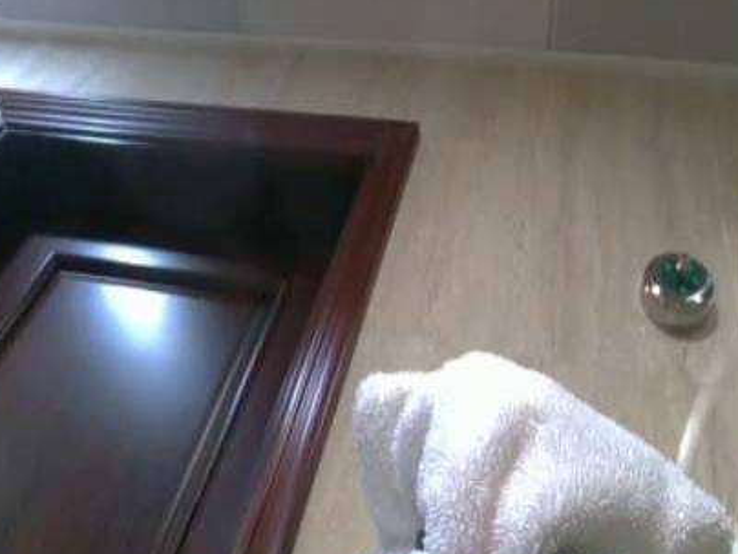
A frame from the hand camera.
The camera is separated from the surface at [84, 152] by 45 inches.
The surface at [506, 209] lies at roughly 35 inches from the camera.
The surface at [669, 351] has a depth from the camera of 27 inches.
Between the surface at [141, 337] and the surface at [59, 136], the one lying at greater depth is the surface at [59, 136].
